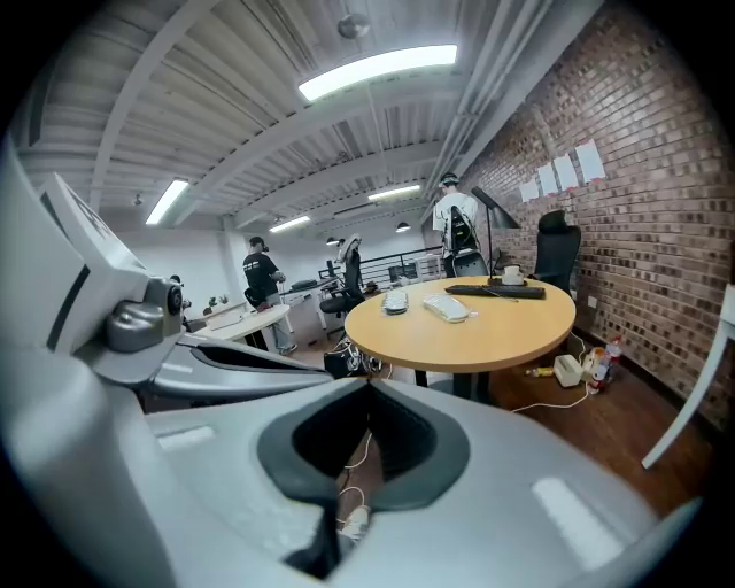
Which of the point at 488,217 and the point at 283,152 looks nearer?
the point at 488,217

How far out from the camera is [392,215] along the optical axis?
4957 millimetres

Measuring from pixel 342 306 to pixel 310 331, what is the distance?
1217mm

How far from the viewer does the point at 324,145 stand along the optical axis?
91.03 inches

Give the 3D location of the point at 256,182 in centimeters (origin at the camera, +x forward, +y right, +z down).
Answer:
(274.5, -223.9, -221.8)

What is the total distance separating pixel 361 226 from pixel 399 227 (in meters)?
1.168

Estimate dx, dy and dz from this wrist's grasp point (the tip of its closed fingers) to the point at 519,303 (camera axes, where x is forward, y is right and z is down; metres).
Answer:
(0.411, 0.560, -0.014)

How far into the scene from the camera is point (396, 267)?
16.679 feet

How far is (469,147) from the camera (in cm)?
231.3

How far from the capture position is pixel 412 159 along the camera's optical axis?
2735 millimetres

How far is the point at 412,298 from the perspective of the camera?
91.6 centimetres

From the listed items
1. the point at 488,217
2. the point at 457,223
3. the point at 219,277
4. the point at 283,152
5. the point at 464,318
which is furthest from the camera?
the point at 219,277

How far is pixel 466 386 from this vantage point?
0.582m

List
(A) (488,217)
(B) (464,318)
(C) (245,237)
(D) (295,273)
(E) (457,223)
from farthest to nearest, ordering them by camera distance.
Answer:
1. (D) (295,273)
2. (C) (245,237)
3. (E) (457,223)
4. (A) (488,217)
5. (B) (464,318)

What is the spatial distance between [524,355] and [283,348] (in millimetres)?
2591

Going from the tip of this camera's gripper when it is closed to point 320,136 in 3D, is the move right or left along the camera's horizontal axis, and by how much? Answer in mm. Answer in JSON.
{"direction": "left", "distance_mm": 726}

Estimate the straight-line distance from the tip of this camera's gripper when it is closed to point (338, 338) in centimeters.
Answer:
249.3

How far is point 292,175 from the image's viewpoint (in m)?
2.946

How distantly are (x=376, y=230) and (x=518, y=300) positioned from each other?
5020 mm

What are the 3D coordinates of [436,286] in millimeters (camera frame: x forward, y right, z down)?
(1059, 433, -42)

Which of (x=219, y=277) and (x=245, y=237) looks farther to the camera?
(x=245, y=237)

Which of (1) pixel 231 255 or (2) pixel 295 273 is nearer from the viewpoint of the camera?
(1) pixel 231 255

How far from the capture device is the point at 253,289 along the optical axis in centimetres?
205.0

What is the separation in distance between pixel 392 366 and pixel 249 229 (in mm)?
5633

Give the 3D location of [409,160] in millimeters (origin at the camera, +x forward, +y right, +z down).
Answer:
(2753, 763, -2510)

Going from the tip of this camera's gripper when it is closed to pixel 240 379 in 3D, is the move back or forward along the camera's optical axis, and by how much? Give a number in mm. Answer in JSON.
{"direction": "back", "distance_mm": 33}

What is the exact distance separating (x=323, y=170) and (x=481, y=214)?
10.578 ft
